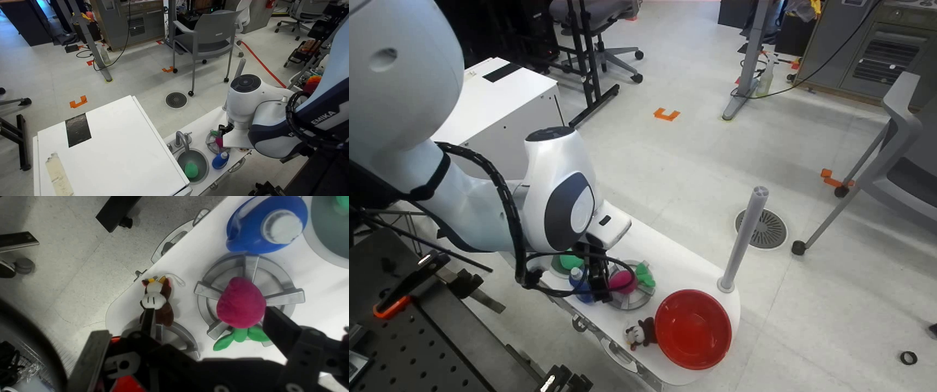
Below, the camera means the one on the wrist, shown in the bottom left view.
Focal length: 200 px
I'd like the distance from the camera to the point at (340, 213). Its depth is about 23.1 centimeters.
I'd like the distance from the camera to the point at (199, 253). Its depth is about 28.6 centimeters.
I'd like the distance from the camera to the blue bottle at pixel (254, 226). Its depth is about 16.6 centimeters.
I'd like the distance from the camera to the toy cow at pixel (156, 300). Its depth is about 29.1 centimeters.
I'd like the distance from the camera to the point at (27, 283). Its depth is about 100.0 centimeters.
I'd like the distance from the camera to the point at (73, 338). Its depth is about 108.1 centimeters.
